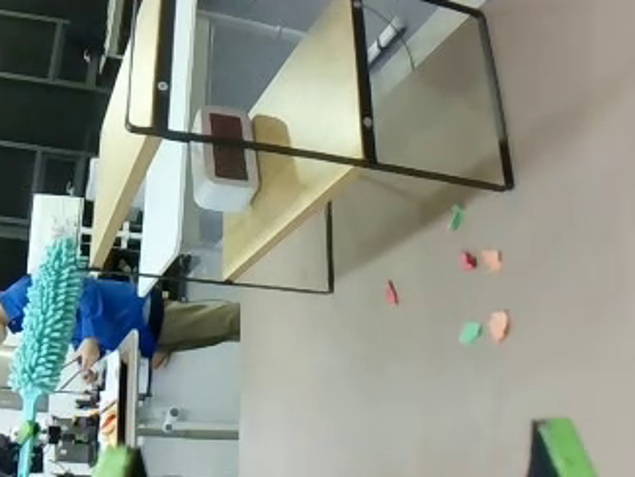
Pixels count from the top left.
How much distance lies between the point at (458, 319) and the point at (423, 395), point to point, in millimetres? 97 millimetres
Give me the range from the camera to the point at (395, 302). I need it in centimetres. It's 81.2 centimetres away.
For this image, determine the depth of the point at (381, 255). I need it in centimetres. Approximately 85.8 centimetres.
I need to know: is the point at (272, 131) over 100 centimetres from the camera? no
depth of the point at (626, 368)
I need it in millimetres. Estimated at 495 millimetres.
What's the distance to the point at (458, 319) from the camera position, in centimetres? Depth: 70.1 centimetres.
